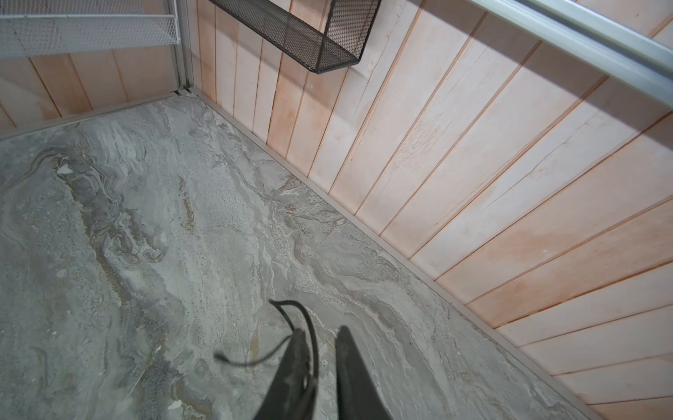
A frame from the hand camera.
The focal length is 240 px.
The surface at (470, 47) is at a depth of 30.0 centimetres.
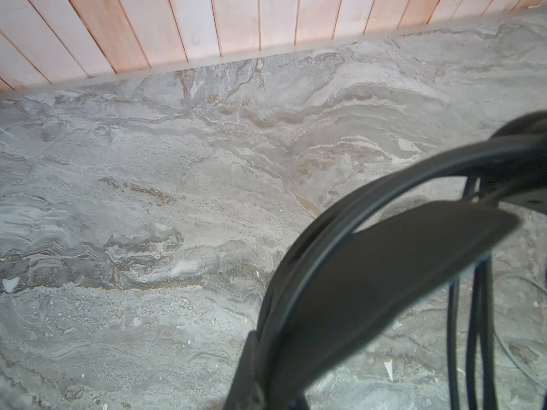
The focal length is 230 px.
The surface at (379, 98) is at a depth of 39.9 centimetres.
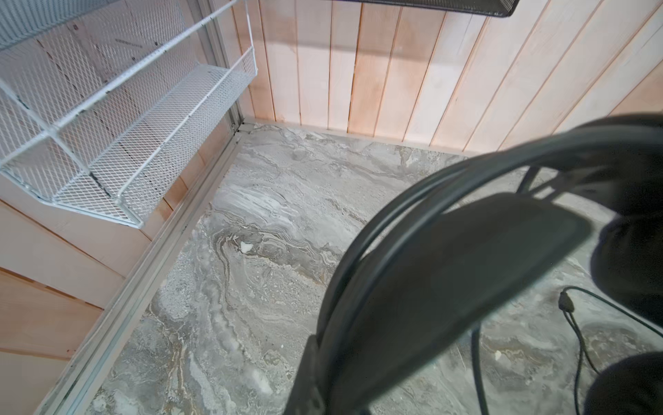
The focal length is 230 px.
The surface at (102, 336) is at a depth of 31.8 centimetres.
